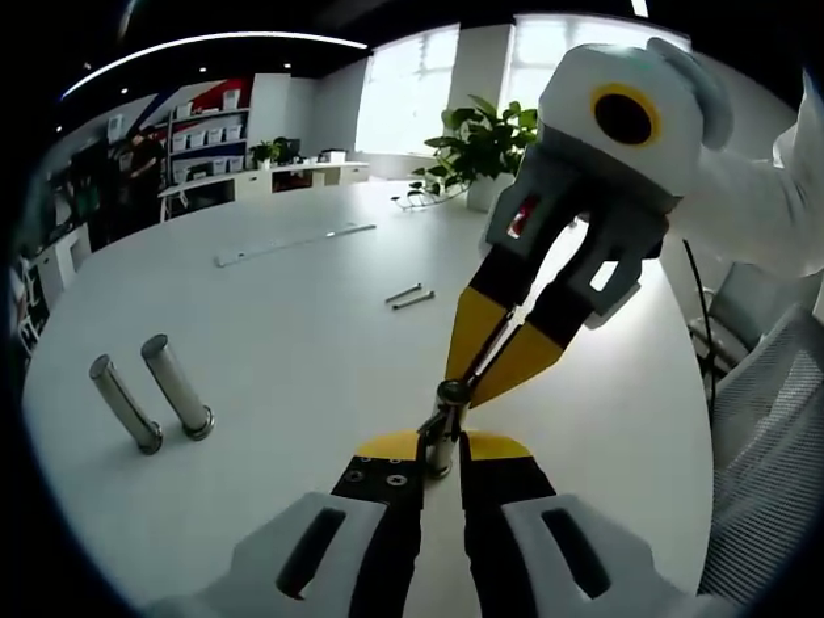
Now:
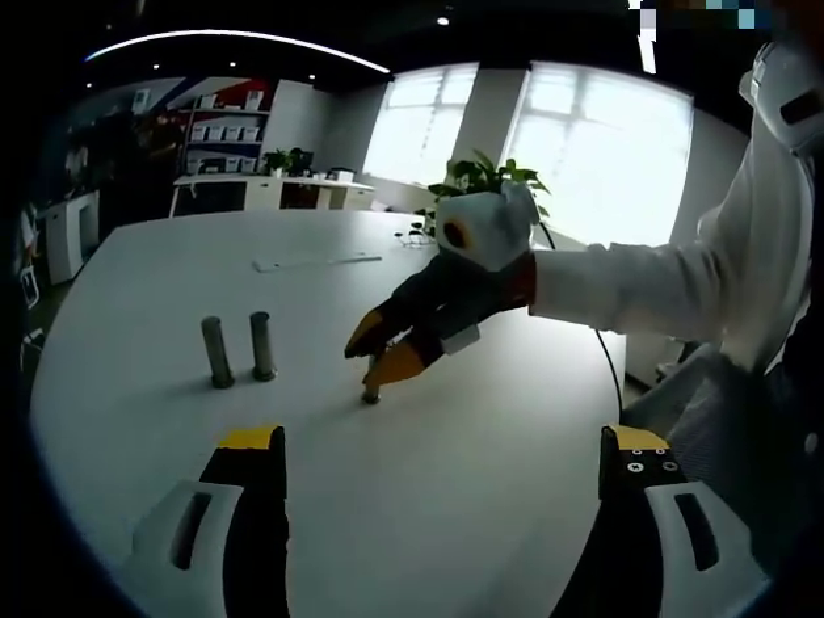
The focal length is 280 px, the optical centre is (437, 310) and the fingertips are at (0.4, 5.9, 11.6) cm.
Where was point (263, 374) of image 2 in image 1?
[192, 429]
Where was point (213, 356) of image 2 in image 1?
[118, 410]
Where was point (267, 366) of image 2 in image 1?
[193, 416]
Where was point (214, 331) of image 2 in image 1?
[105, 376]
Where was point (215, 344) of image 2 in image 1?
[114, 393]
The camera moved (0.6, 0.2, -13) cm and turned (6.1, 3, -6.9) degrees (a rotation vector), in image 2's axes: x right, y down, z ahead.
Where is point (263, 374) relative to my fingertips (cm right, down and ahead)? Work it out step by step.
In image 1: (192, 429)
Lens distortion: too large to triangulate
Depth ≈ 22.2 cm
Right of the camera ≈ -16.5 cm
Down from the camera ≈ 6.1 cm
From the fingertips = (right, down, depth) − fingertips = (-16.5, 6.1, 22.2) − (0.4, 5.9, 11.6) = (-16.9, 0.2, 10.6) cm
Is that point where the fingertips would close? no
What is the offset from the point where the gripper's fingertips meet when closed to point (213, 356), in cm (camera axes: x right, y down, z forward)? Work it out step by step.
In image 1: (118, 410)
Lens distortion: too large to triangulate
Depth ≈ 18.1 cm
Right of the camera ≈ -19.4 cm
Down from the camera ≈ 4.0 cm
From the fingertips = (right, down, depth) − fingertips = (-19.4, 4.0, 18.1) − (0.4, 5.9, 11.6) = (-19.8, -1.9, 6.5) cm
Is that point where the fingertips would close? no
